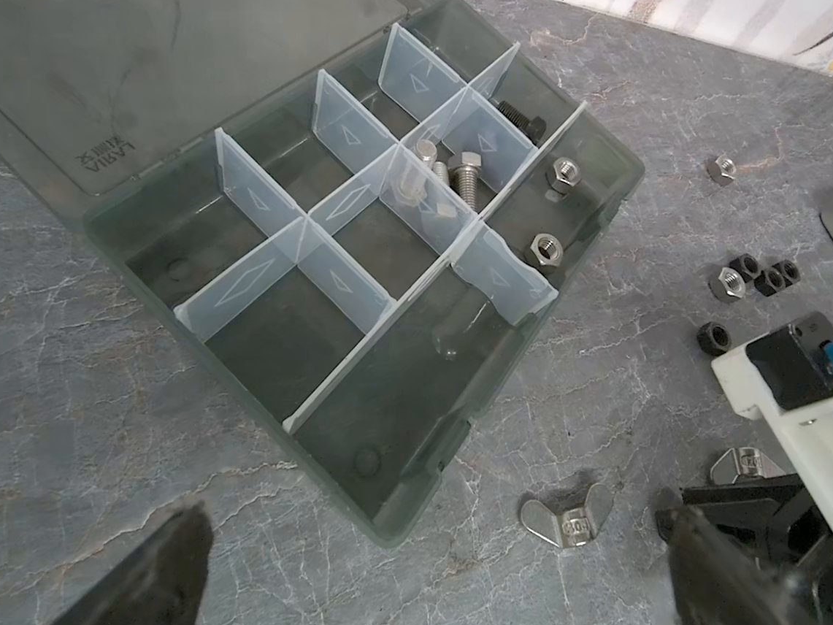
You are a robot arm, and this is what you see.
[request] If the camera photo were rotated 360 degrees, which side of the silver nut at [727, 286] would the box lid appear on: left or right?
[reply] left
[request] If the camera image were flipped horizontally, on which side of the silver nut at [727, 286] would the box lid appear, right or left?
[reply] right
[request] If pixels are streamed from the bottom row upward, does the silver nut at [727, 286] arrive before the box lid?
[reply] yes
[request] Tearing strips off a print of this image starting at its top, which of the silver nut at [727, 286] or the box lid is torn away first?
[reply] the box lid
